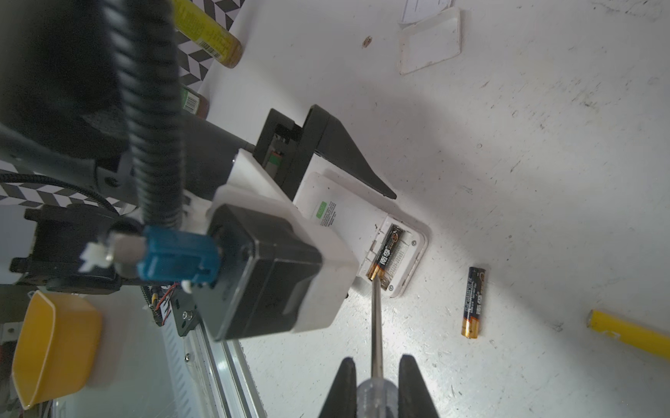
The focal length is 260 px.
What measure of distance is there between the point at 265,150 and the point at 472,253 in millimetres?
146

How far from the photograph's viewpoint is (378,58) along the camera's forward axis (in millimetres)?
266

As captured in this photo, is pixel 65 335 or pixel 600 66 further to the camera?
pixel 65 335

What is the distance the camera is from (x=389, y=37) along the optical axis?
26.3 centimetres

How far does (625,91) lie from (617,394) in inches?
6.29

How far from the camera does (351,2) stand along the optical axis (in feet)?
1.035

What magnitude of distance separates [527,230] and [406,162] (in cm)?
10.2

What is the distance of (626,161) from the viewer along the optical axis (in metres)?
0.128

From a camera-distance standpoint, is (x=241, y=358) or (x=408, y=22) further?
(x=241, y=358)

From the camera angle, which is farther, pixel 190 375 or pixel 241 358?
pixel 190 375

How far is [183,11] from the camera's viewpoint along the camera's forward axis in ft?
1.332

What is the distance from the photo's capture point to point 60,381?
1.722 feet

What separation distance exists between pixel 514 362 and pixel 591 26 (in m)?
0.209

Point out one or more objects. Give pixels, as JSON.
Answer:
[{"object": "clear-handled steel screwdriver", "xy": [375, 324]}]

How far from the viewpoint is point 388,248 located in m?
0.205

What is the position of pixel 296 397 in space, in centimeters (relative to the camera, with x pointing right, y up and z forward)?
(-3.4, -16.3, 23.1)

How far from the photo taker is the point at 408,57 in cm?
24.1

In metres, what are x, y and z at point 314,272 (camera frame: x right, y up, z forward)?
(-0.006, -0.021, 0.089)
